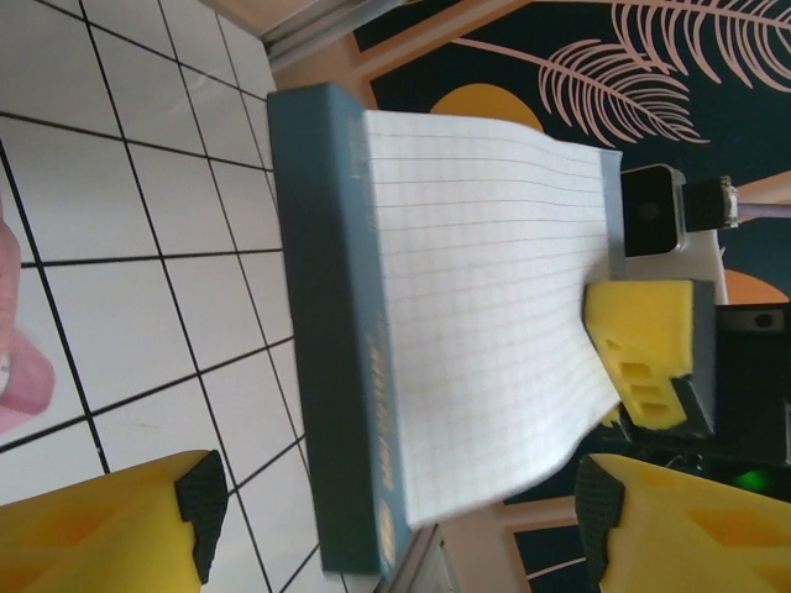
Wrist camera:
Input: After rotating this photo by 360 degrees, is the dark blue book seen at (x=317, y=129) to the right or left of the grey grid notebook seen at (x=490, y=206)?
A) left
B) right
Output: A
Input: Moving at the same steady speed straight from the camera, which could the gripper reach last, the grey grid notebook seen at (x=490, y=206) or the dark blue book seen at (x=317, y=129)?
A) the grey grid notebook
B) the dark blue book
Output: A
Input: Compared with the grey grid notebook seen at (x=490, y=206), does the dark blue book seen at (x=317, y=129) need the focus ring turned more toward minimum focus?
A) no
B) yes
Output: B
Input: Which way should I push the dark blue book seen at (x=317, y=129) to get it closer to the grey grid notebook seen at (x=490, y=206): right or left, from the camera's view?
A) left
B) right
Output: B
